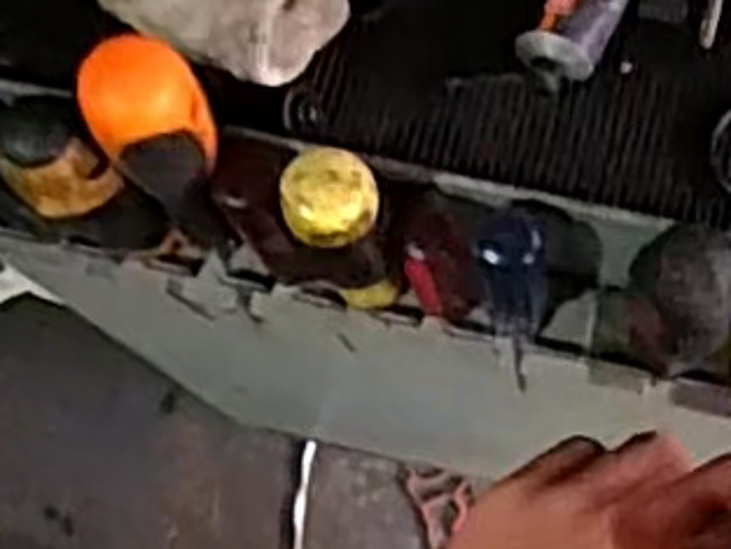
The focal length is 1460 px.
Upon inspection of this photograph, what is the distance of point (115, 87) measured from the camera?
1.293 ft

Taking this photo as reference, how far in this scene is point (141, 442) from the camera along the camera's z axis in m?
1.45

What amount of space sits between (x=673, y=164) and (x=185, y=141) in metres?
0.14

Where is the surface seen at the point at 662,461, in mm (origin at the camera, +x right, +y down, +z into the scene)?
(85, 54, 410)

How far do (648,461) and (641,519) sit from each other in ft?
0.12

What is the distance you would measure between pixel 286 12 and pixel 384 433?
0.99 meters

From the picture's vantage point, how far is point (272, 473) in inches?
55.97

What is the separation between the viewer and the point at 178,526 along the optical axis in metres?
1.44

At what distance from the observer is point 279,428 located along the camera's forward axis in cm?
142.4

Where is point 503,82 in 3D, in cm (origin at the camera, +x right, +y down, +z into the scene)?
(4.3, -5.9, 45.1)

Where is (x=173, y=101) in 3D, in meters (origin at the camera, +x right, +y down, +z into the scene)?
(-0.050, -0.046, 0.397)

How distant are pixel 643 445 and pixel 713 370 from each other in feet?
0.20

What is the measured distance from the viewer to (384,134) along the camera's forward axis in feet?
1.47

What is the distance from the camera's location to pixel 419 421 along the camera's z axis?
4.589ft

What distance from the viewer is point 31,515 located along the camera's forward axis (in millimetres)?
1463

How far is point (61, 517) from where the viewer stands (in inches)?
57.29
